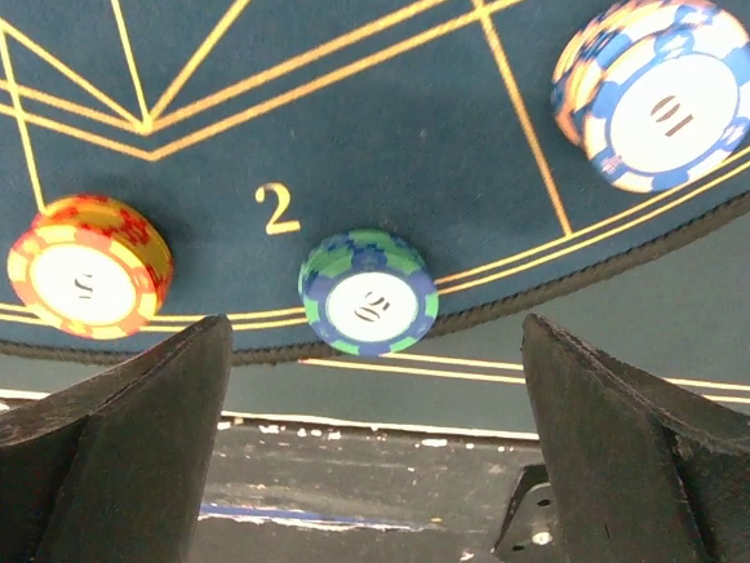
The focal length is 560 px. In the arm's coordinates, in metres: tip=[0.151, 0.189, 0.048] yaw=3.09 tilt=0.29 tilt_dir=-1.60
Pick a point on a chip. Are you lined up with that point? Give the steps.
Chip: at (368, 292)
Going straight down, the gripper lands at: (374, 311)
Offset right in the picture ≈ -0.001 m
Offset up in the picture ≈ 0.008 m
Picture right, in the arm's axes = (cos(yaw), sin(yaw)) = (cos(3.09), sin(3.09)) = (-0.999, 0.052)
Picture up, in the arm's axes = (-sin(yaw), cos(yaw)) = (-0.052, -0.999)
Move = offset right * picture right + offset up * picture up = -0.001 * (-0.999, 0.052) + 0.008 * (-0.052, -0.999) = (0.001, -0.008) m
Target = tip + move = (0.151, 0.189) + (0.001, -0.008) = (0.152, 0.181) m
Distance to move = sqrt(0.001^2 + (-0.008)^2) = 0.008 m
Lined up (within 0.02 m)? 0.008 < 0.02, so yes
